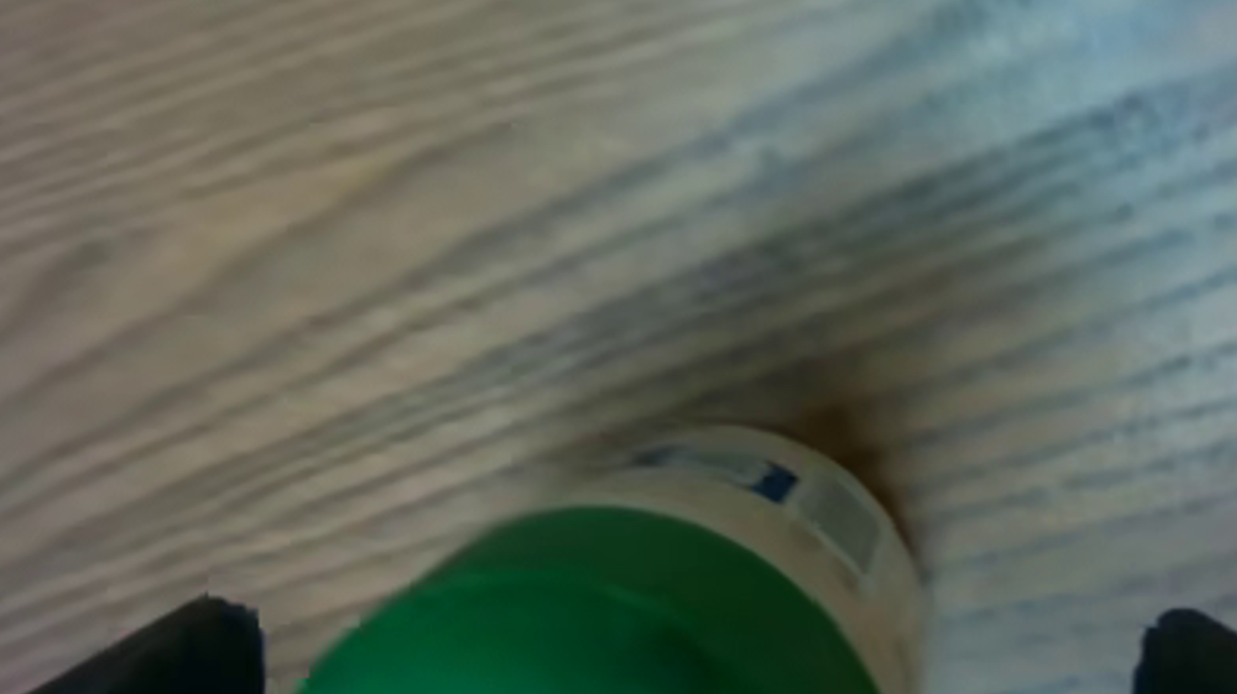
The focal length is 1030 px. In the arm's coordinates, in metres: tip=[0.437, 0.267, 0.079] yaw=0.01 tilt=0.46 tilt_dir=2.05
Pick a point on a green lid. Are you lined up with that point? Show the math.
Green lid: pixel (604, 682)
Spot straight below the gripper: (701, 658)
Gap right in the image ~ -0.007 m
Gap up in the image ~ 0.000 m
Image right, in the arm's axes = (cos(yaw), sin(yaw)) = (cos(0.01), sin(0.01)) = (1.000, 0.010)
Image up, in the arm's axes = (-sin(yaw), cos(yaw)) = (-0.010, 1.000)
Move = gap right * image right + gap up * image up = -0.007 * (1.000, 0.010) + 0.000 * (-0.010, 1.000) = (-0.007, 0.000) m
New position = tip + move = (0.437, 0.267) + (-0.007, 0.000) = (0.430, 0.267) m
Distance to move = sqrt((-0.007)**2 + 0.000**2) = 0.007 m
Lined up (within 0.02 m)? 0.007 < 0.02, so yes
